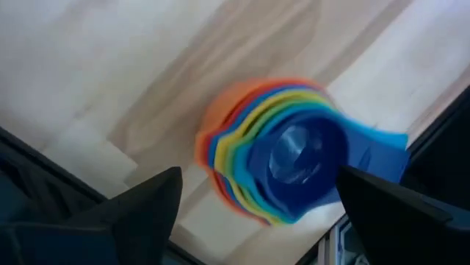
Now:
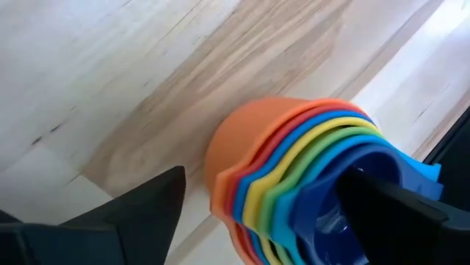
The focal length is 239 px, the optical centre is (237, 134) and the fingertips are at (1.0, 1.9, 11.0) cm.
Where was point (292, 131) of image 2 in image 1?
[251, 102]
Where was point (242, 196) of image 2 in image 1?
[213, 149]
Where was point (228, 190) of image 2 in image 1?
[203, 145]
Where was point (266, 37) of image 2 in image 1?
[248, 31]
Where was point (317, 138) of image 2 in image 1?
[270, 106]
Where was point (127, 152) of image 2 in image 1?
[140, 124]
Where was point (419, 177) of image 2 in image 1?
[368, 141]
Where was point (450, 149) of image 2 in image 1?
[447, 126]
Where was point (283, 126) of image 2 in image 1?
[246, 98]
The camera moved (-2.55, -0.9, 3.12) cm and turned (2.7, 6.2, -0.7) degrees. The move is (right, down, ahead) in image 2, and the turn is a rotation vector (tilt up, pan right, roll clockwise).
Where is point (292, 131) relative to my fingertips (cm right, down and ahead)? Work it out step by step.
Same point in image 1: (251, 102)
Lens distortion: small
With the camera's turn undone = (251, 102) rotated by (-2.7, -6.2, 0.7) degrees = (225, 113)
Disparity in x = 225 - 292 = -67 px
Pixels from centre = 225 - 237 = -12 px
Depth = (focal length · move right - pixels from centre · move ahead) / disparity = (239 · (-2.55) - (-12) · 3.12) / (-67) = (-609.45 - (-37.44)) / (-67) = -572.01 / (-67) = 8.5 cm
Right of the camera = (x - centre x) · depth / focal length = (292 - 237) · 8.5 / 239 = 2.0 cm
Down from the camera = (y - centre y) · depth / focal length = (131 - 134) · 8.5 / 239 = -0.1 cm
Offset = (right, down, depth) - fingertips = (2.0, -0.1, 8.5) - (1.0, 1.9, 11.0) = (1.0, -2.0, -2.5) cm
Between the fingers? no
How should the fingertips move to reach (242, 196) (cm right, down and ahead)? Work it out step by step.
Same point in image 1: (213, 149)
Lens distortion: small
With the camera's turn undone = (213, 149) rotated by (-2.7, -6.2, 0.7) degrees = (186, 160)
Disparity in x = 186 - 242 = -56 px
Pixels from centre = 186 - 237 = -51 px
Depth = (focal length · move right - pixels from centre · move ahead) / disparity = (239 · (-2.55) - (-51) · 3.12) / (-56) = (-609.45 - (-159.12)) / (-56) = -450.33 / (-56) = 8.0 cm
Right of the camera = (x - centre x) · depth / focal length = (242 - 237) · 8.0 / 239 = 0.2 cm
Down from the camera = (y - centre y) · depth / focal length = (196 - 134) · 8.0 / 239 = 2.1 cm
Offset = (right, down, depth) - fingertips = (0.2, 2.1, 8.0) - (1.0, 1.9, 11.0) = (-0.8, 0.2, -3.0) cm
Between the fingers? maybe
